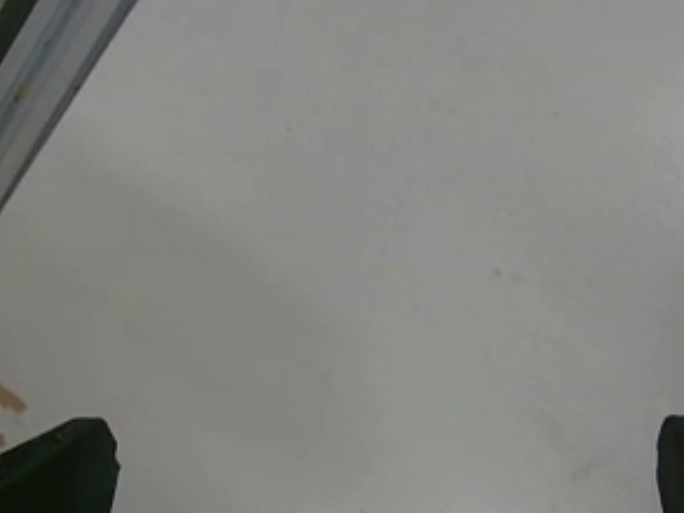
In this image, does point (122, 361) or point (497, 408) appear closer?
point (497, 408)

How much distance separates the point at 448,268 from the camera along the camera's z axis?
15.87 inches

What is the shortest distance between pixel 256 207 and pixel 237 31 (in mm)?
77

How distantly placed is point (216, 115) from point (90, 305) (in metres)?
0.105

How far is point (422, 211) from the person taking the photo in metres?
0.405

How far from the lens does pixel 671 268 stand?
387 mm

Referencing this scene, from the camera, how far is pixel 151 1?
1.390 feet

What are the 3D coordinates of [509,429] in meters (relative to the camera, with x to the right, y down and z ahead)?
(0.075, 0.077, 0.400)

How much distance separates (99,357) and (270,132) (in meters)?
0.131

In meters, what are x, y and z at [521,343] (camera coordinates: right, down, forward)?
(0.079, 0.038, 0.398)

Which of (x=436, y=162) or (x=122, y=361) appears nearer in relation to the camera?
(x=436, y=162)

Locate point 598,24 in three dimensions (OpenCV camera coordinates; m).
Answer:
(0.109, -0.098, 0.390)

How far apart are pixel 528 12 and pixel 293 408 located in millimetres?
202

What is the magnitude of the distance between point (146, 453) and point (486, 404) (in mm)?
160

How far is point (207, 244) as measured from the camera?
16.59 inches

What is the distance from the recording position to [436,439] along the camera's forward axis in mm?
406

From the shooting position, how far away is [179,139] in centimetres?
42.2

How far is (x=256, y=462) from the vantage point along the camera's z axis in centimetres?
42.0

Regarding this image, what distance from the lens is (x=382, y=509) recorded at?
1.347ft

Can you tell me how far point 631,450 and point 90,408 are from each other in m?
0.249

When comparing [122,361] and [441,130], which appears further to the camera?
[122,361]
